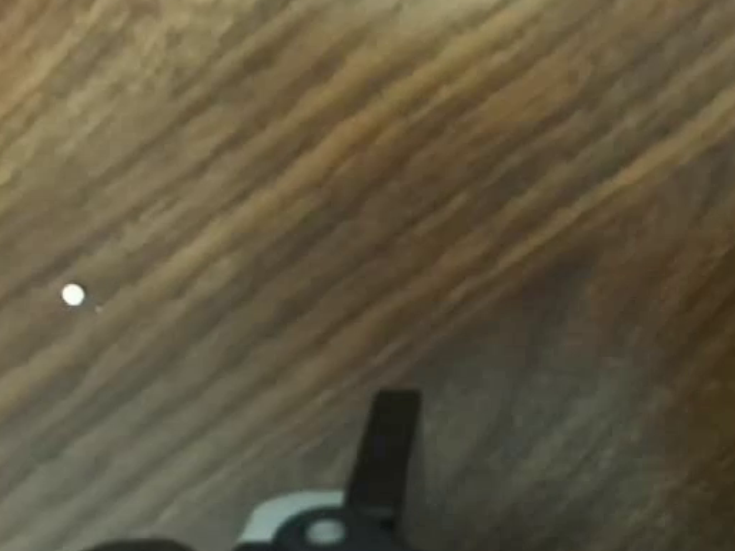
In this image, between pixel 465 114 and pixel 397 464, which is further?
pixel 465 114

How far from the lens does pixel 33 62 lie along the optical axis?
18.5 centimetres

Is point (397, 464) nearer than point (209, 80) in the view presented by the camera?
Yes

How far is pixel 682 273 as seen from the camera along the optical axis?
0.19m

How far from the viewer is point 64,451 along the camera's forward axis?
0.662ft

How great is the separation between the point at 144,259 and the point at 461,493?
0.07 m

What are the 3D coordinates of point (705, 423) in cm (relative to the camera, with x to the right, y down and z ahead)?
(6.6, 2.9, 19.8)

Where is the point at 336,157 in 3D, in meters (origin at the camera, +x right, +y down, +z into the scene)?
(-0.005, -0.021, 0.188)

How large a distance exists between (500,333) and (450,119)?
41mm

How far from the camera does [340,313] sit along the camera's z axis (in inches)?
7.67

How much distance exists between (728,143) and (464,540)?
92 millimetres

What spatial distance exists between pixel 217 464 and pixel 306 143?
0.06 metres

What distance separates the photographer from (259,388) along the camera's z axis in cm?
19.8

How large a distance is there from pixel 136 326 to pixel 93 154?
0.102ft

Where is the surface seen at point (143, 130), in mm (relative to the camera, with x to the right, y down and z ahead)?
(-38, -25, 187)

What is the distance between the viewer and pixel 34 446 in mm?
201

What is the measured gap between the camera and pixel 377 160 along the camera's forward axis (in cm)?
18.8

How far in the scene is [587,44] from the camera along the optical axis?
18.2 centimetres

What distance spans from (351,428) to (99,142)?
0.224 feet

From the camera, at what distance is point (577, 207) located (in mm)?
189

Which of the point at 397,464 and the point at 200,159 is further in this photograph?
the point at 200,159
